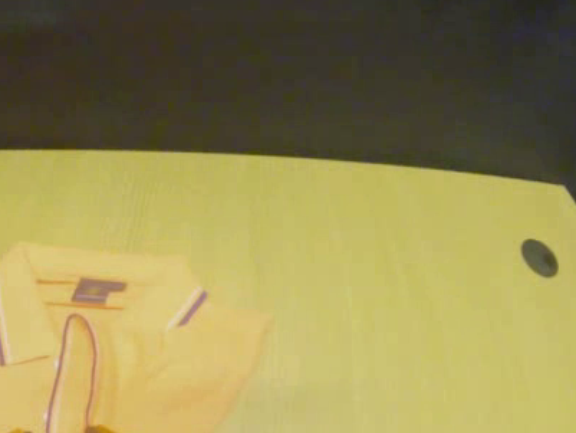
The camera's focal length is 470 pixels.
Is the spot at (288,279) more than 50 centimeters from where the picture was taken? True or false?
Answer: false
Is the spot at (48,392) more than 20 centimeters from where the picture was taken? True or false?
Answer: true
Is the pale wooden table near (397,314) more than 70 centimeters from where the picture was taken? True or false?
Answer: false
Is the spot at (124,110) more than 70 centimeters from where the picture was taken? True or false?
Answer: false
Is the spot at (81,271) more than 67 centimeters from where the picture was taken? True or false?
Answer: false
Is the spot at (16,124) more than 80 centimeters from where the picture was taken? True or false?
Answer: false
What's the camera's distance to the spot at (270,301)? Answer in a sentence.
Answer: The spot at (270,301) sits about 36.0 centimeters away.
